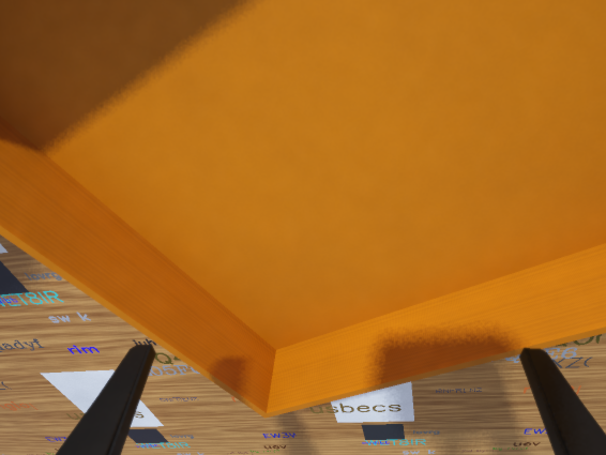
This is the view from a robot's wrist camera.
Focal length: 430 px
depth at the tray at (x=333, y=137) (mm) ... 133
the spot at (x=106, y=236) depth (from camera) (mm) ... 156
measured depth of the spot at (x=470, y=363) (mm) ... 153
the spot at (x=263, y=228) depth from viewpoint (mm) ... 161
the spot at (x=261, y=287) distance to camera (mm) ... 184
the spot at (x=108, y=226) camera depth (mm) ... 158
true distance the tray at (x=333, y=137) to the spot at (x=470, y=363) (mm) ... 94
